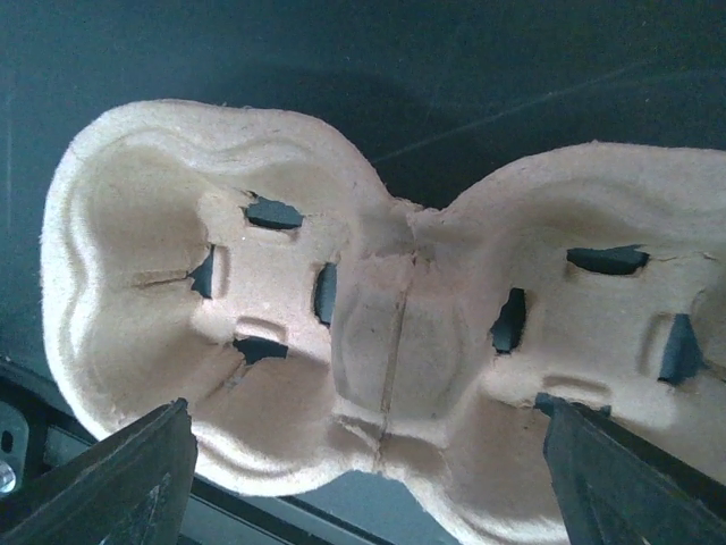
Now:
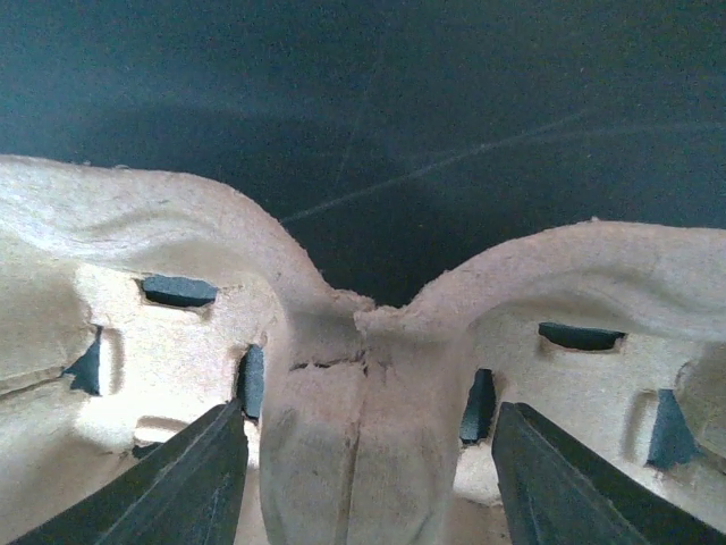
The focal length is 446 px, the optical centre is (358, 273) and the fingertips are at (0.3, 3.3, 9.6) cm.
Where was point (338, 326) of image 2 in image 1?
[395, 228]
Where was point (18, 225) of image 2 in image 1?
[176, 149]
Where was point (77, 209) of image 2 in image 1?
[217, 136]
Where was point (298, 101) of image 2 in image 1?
[394, 60]
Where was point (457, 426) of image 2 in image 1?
[487, 324]
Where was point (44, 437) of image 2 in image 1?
[172, 324]
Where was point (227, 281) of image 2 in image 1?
[312, 208]
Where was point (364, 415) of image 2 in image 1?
[410, 289]
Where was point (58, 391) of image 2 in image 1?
[183, 289]
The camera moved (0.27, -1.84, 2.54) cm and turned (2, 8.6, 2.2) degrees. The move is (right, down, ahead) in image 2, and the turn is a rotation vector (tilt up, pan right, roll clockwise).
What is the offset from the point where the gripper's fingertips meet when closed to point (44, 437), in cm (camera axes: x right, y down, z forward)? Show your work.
Match in image 1: (172, 324)
Lens distortion: small
Corrected for the turn = (172, 324) rotated by (-2, -8.6, -2.2) degrees = (89, 354)
Disparity in y = 354 - 437 = -83 px
Pixels from centre = 354 - 273 = 81 px
Depth = (focal length * move down - pixels from centre * move ahead) / disparity = (446 * (-1.84) - 81 * 2.54) / (-83) = (-820.64 - 205.74) / (-83) = -1026.38 / (-83) = 12.4 cm
Right of the camera ~ -8.9 cm
Down from the camera ~ 4.6 cm
Offset = (right, down, depth) - fingertips = (-8.9, 4.6, 12.4) - (0.3, 3.3, 9.6) = (-9.2, 1.3, 2.8) cm
Would the fingertips close on that exact spot? no
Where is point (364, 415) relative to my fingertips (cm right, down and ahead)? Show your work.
Match in image 1: (410, 289)
Lens distortion: small
Corrected for the turn = (410, 289) rotated by (-2, -8.6, -2.2) degrees = (344, 304)
Disparity in y = 304 - 415 = -111 px
Pixels from centre = 304 - 273 = 31 px
Depth = (focal length * move down - pixels from centre * move ahead) / disparity = (446 * (-1.84) - 31 * 2.54) / (-111) = (-820.64 - 78.74) / (-111) = -899.38 / (-111) = 8.1 cm
Right of the camera = (x - centre x) * depth / focal length = (364 - 358) * 8.1 / 446 = 0.1 cm
Down from the camera = (y - centre y) * depth / focal length = (415 - 273) * 8.1 / 446 = 2.6 cm
Offset = (right, down, depth) - fingertips = (0.1, 2.6, 8.1) - (0.3, 3.3, 9.6) = (-0.2, -0.7, -1.5) cm
Would the fingertips close on that exact spot? maybe
